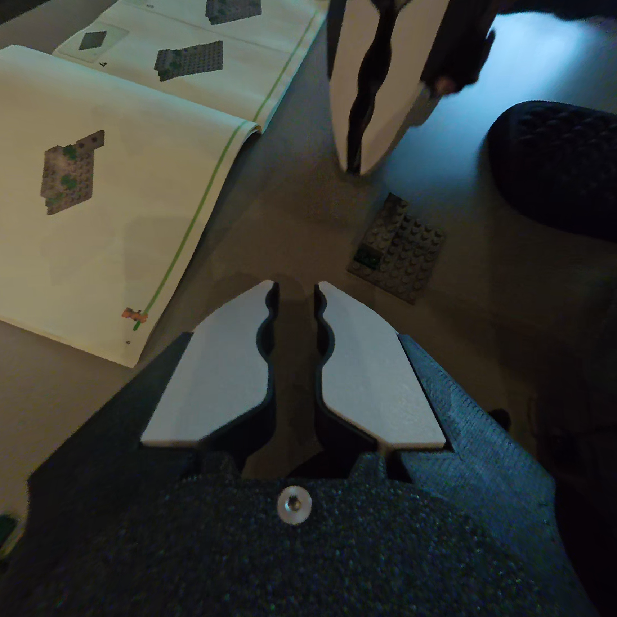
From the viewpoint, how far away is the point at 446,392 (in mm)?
77

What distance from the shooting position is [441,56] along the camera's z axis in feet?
0.492

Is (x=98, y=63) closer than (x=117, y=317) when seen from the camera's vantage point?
No

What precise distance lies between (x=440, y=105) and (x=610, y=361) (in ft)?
0.785

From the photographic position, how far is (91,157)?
179mm

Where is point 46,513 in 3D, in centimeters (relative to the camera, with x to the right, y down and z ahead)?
(-4.6, 3.6, 5.0)

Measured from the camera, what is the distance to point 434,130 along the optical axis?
25.2cm

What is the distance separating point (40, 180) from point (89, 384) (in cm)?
13.2

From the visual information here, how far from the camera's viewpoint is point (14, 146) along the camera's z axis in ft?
0.573

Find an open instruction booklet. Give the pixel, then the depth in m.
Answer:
[103,191], 0.176 m

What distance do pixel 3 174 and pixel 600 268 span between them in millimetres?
408

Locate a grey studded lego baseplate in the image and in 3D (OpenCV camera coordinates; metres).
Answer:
(402, 255), at (0.064, -0.036, 0.198)

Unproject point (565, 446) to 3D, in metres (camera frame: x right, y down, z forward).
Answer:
(0.145, 0.078, 0.169)

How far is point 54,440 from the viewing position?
137mm

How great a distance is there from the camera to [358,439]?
0.067 m

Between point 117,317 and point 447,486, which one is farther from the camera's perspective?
point 117,317

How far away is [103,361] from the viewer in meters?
0.153

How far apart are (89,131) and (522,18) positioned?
1.548 feet

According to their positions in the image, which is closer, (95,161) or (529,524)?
(529,524)
